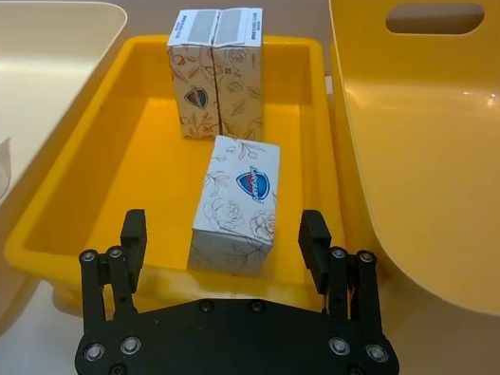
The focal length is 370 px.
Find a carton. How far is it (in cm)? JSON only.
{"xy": [233, 225], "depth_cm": 16.2}
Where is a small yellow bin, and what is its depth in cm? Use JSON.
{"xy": [126, 159], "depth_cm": 33.9}
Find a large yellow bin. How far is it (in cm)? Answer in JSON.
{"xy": [419, 97], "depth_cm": 37.1}
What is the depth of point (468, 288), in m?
0.24
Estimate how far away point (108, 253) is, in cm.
14.8
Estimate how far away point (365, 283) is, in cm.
13.7
